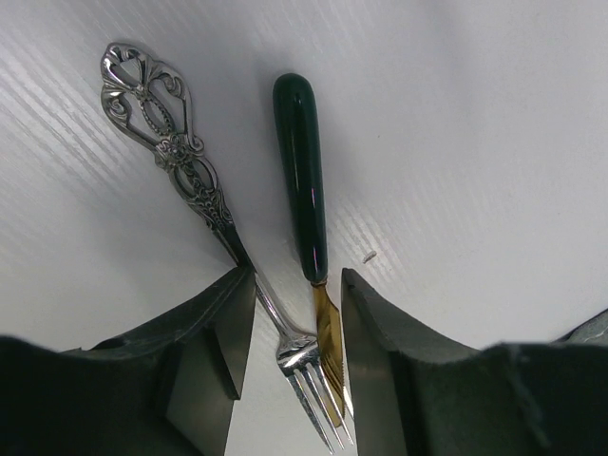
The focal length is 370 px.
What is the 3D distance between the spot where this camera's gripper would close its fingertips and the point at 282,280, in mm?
16

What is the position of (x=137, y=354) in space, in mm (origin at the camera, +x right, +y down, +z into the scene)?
(-28, 20, 60)

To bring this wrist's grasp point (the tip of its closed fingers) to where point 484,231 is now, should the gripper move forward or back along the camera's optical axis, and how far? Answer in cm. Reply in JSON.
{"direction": "forward", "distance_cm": 2.9}

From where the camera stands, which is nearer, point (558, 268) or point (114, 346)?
point (114, 346)

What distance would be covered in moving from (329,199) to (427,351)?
3.45 inches

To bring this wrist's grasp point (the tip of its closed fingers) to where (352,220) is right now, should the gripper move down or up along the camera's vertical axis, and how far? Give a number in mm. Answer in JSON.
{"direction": "up", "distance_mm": 21}

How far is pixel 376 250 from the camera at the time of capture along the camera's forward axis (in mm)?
167

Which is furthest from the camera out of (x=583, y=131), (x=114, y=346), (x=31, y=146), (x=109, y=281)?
(x=583, y=131)

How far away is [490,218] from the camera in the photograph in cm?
17.5

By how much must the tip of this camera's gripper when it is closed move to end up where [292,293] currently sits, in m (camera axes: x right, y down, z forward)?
(-0.003, 0.011, 0.018)

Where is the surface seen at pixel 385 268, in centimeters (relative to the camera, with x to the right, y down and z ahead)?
(3.6, 1.7, 17.4)

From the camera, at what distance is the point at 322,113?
0.427 ft

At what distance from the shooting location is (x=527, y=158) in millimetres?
163

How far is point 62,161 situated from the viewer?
0.384 feet

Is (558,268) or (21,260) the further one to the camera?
(558,268)

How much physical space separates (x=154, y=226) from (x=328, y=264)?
0.232 feet

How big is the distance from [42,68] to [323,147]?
8.8 cm

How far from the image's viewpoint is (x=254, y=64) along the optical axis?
0.117 m

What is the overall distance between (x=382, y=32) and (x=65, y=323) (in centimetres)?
16.0

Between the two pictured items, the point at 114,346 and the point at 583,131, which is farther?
the point at 583,131

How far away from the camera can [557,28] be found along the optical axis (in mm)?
136

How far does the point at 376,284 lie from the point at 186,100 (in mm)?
115

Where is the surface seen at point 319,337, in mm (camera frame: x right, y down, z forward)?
(6, 51, 180)

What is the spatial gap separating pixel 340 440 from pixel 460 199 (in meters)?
0.173

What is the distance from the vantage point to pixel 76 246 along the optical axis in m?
0.132

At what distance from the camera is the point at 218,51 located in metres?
0.113

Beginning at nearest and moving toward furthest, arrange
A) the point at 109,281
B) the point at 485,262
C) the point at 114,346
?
the point at 114,346 → the point at 109,281 → the point at 485,262
